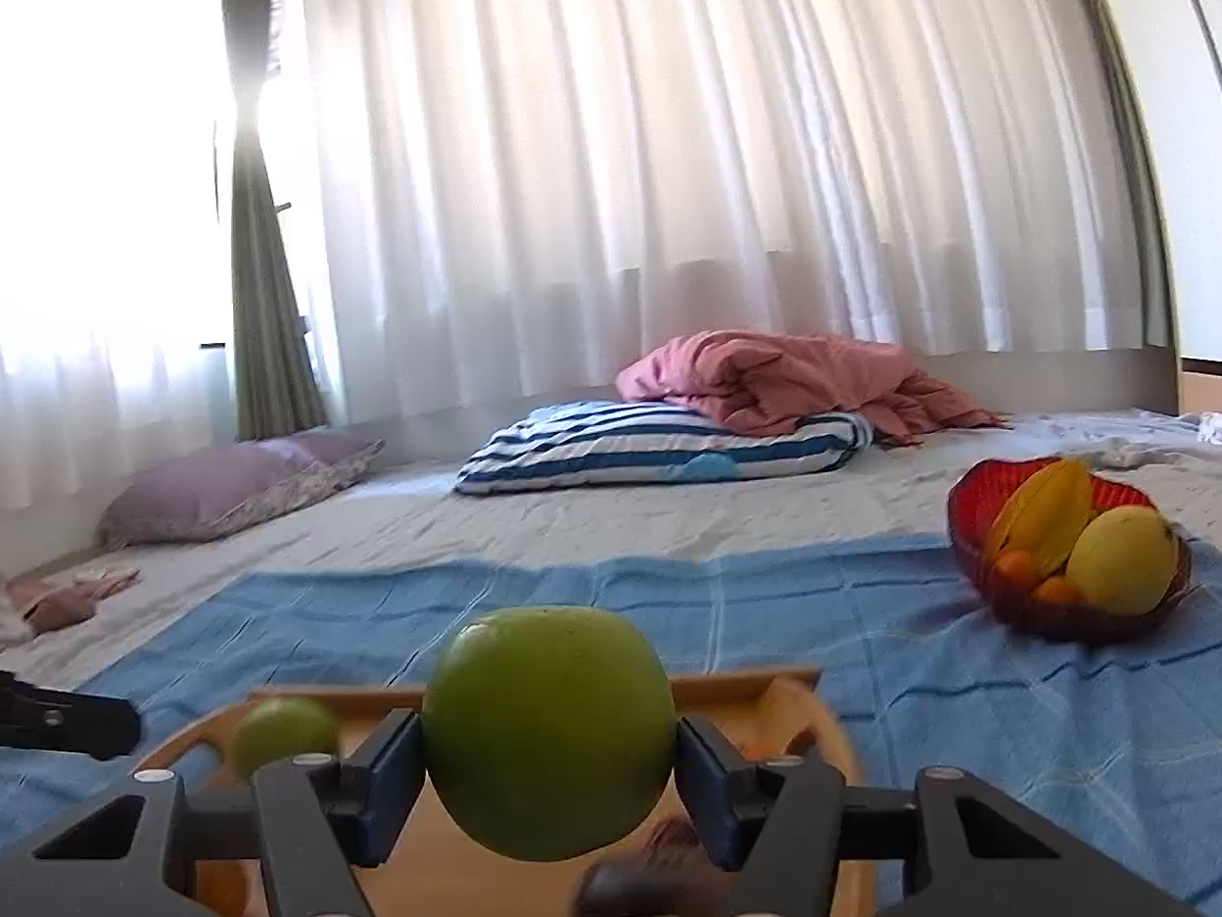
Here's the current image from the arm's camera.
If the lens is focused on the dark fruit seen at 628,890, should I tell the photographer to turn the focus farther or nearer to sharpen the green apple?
nearer

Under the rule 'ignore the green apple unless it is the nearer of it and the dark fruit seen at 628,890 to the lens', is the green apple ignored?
no

